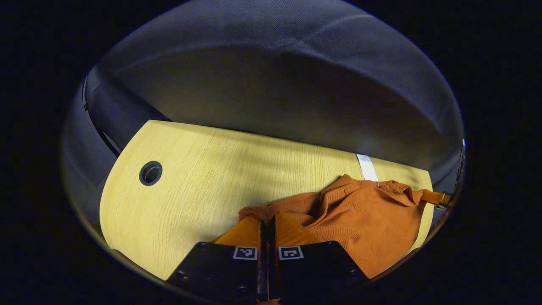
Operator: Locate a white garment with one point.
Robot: Not found.
Operator: Depth to the spot at (335, 212), please. I need it in centimetres. Round it. Just the number.
Robot: 16
